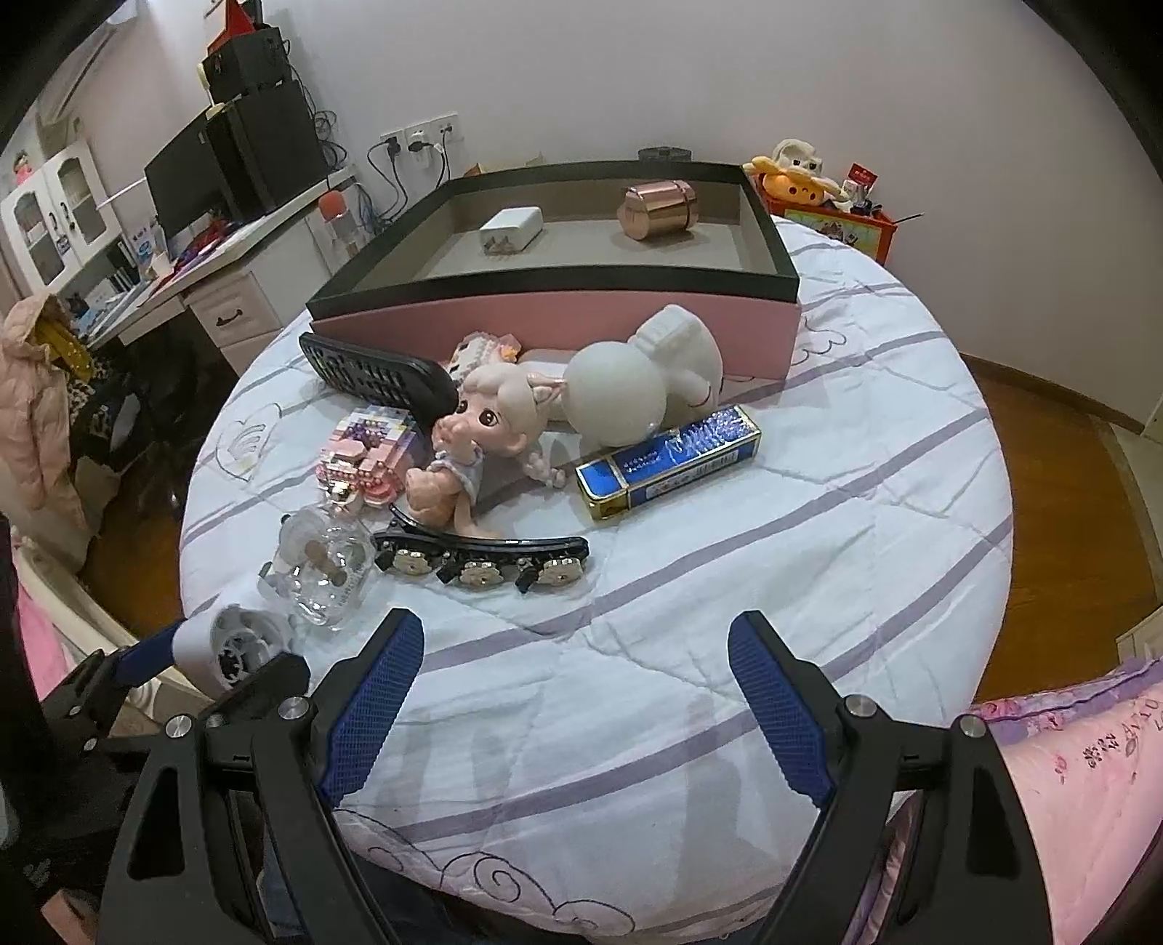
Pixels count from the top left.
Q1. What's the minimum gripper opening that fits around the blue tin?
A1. about 2.4 centimeters

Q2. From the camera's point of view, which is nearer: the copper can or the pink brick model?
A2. the pink brick model

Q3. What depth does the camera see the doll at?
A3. about 17.1 centimeters

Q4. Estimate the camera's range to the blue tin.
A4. about 17.5 centimeters

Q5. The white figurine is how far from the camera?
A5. about 16.9 centimeters

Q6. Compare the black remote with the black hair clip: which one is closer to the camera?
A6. the black hair clip

